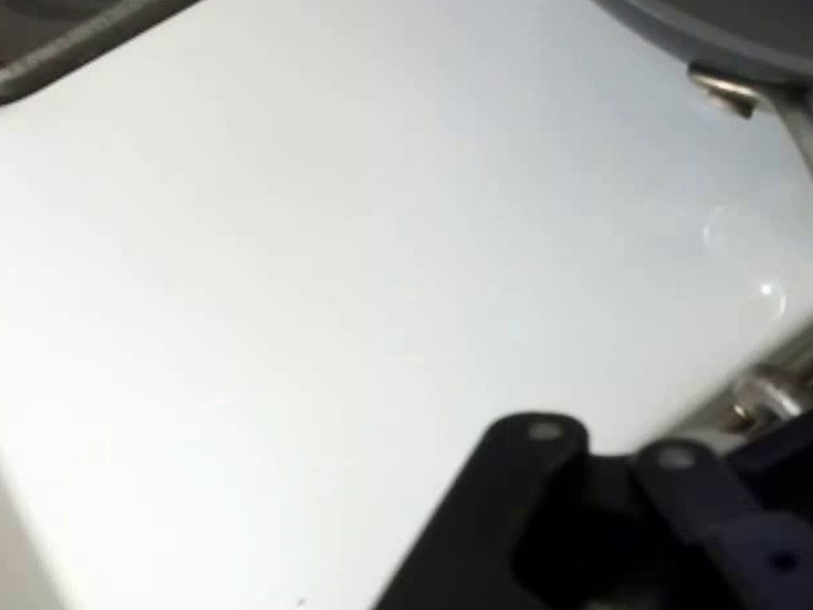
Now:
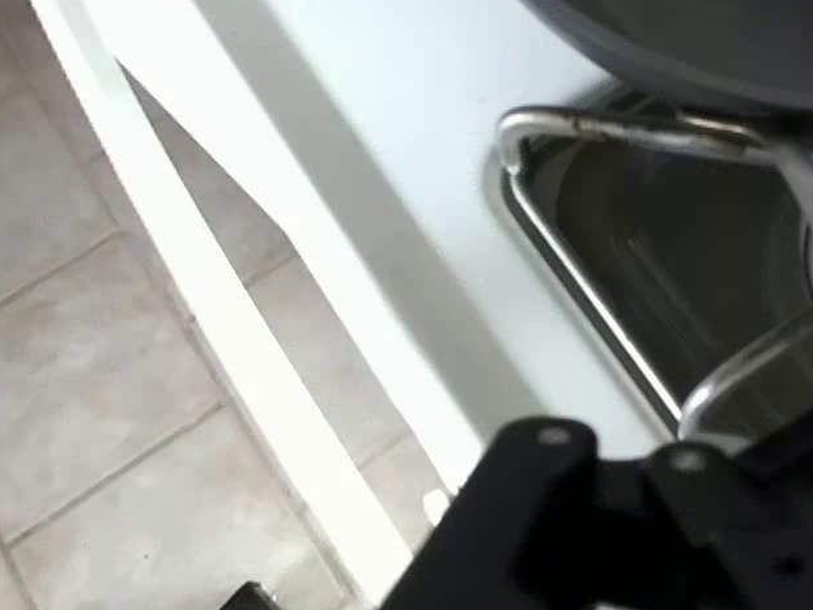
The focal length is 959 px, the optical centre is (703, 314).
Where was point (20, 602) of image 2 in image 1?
out of view
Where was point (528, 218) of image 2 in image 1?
out of view
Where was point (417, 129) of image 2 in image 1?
out of view
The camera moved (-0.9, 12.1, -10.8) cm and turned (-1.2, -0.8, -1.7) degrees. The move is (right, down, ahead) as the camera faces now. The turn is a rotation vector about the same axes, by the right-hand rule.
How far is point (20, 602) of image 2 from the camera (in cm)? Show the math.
Match in image 1: out of view, so can't triangulate
Depth by eye: about 111.3 cm
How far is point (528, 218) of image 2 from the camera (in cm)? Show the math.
Match in image 1: out of view, so can't triangulate
Depth by eye: about 29.1 cm
